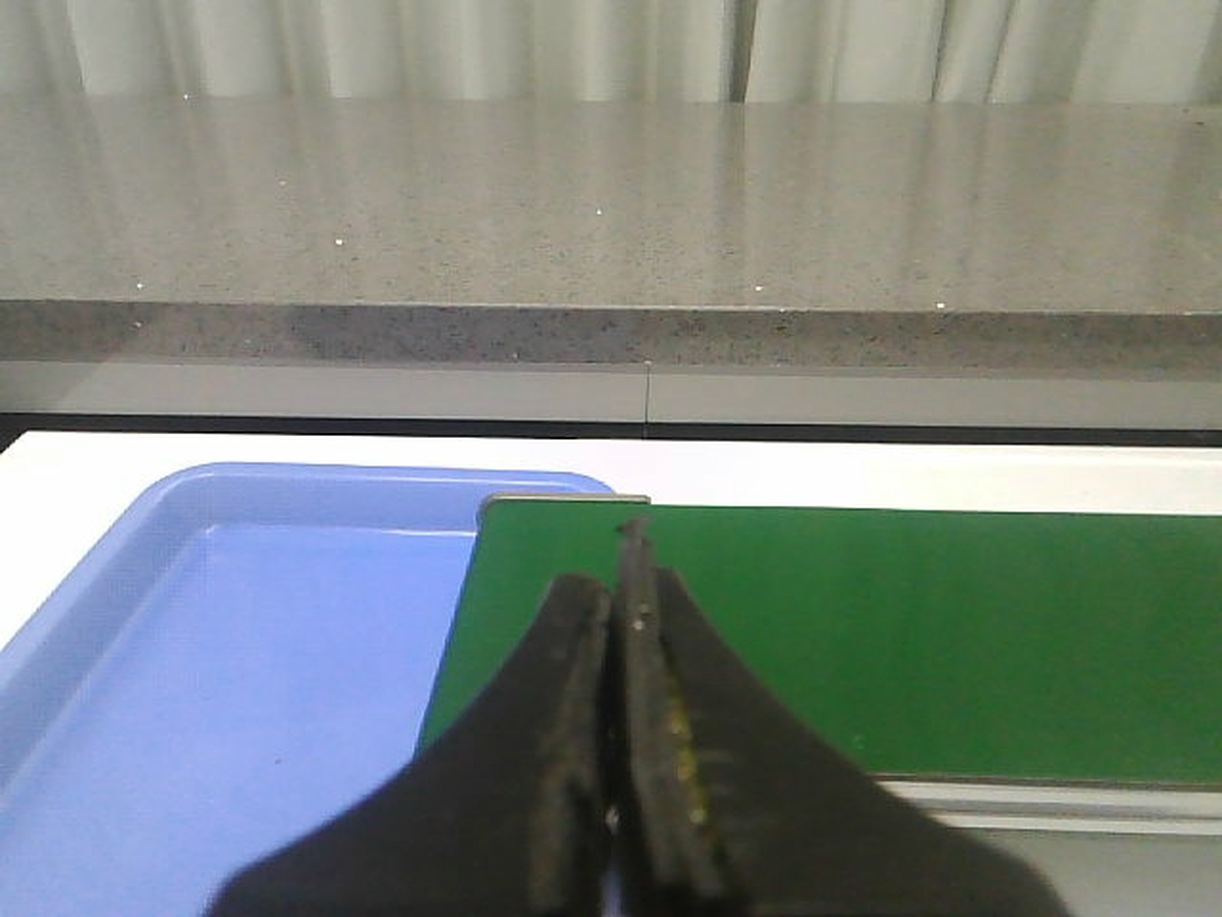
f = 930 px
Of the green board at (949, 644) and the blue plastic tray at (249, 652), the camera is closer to the green board.
